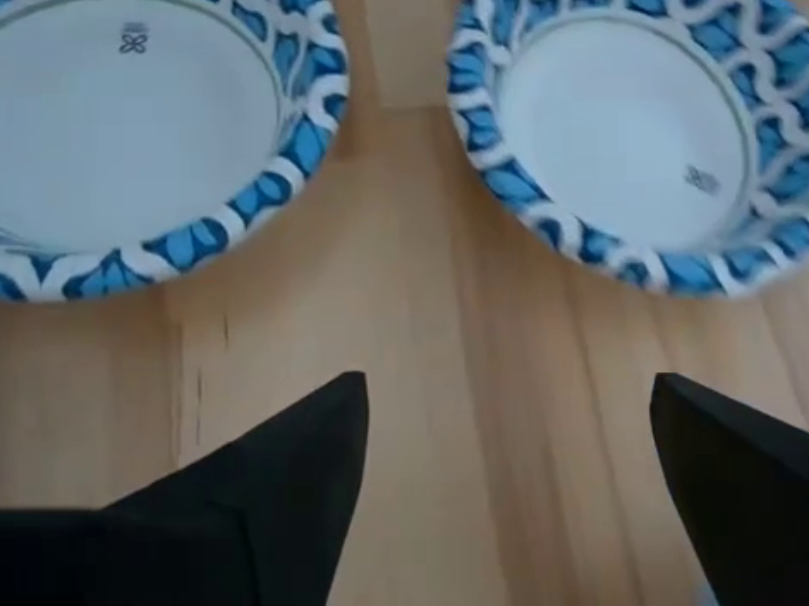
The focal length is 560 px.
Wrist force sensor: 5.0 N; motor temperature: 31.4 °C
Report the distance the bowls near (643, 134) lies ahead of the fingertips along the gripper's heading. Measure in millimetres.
The bowls near (643, 134) is 189 mm ahead.

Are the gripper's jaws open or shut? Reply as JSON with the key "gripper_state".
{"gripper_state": "open"}

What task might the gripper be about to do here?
Possibly picking up or moving a bowl

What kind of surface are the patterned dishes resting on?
A wooden surface

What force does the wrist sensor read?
5.0 N

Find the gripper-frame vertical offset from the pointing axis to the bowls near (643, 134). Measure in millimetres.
I'd say 36 mm up.

